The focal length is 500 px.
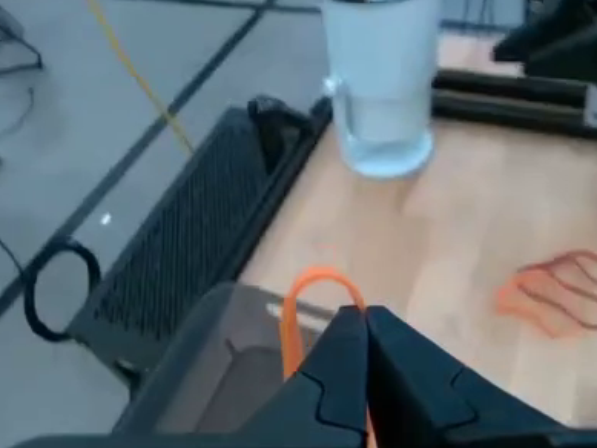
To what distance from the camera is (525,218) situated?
0.473m

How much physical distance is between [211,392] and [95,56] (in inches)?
101.81

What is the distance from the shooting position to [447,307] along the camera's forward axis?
42.4 cm

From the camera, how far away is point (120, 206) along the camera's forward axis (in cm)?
183.0

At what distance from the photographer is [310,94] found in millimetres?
2104

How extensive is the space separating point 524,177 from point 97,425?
1.225 metres

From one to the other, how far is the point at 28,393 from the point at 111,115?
1267 millimetres

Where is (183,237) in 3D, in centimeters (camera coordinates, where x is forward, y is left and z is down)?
(88.5, 20.3, 2.3)

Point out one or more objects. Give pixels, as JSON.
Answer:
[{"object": "orange rubber band", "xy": [312, 310]}]

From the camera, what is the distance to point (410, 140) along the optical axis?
518 mm

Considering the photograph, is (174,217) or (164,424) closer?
(164,424)

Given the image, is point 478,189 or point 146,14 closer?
point 478,189

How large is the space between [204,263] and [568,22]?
637 millimetres

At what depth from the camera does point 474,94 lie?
1.933ft

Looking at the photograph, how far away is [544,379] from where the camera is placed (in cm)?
37.2

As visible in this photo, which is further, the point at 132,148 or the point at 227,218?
the point at 132,148

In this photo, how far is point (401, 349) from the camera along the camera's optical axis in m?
0.081

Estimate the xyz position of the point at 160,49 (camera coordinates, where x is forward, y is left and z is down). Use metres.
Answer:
(2.535, 0.694, -0.877)
